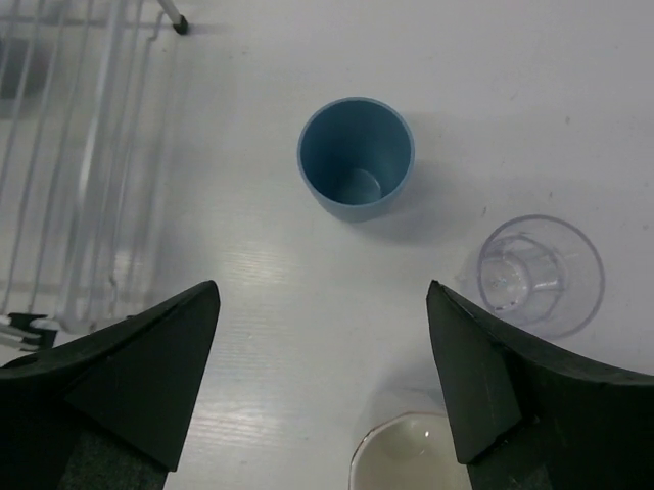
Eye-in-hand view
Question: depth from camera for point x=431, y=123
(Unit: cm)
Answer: 37.7 centimetres

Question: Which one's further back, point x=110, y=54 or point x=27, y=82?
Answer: point x=27, y=82

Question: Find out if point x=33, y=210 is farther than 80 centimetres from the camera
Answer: no

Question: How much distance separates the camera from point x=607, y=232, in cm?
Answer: 35.4 centimetres

